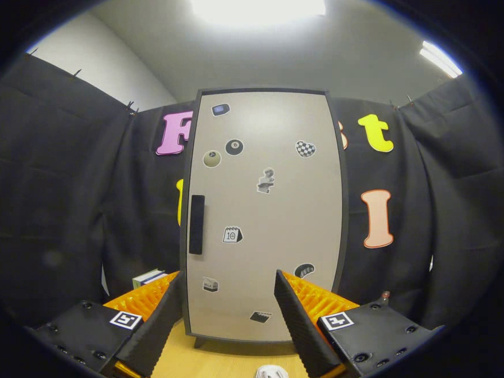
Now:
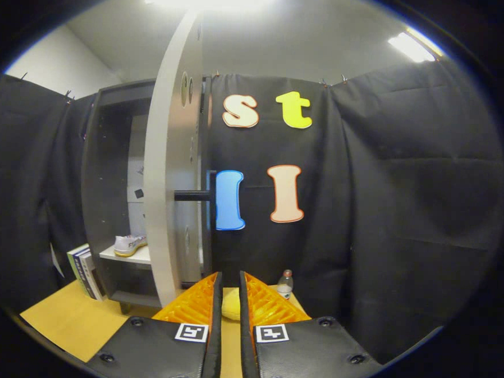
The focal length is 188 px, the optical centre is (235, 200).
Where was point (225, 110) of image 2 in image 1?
hidden
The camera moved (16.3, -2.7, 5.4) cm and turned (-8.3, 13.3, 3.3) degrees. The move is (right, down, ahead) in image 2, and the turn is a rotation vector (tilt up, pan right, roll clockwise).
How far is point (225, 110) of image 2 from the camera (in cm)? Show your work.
Match in image 1: hidden, so can't triangulate
Estimated depth ≈ 91.7 cm
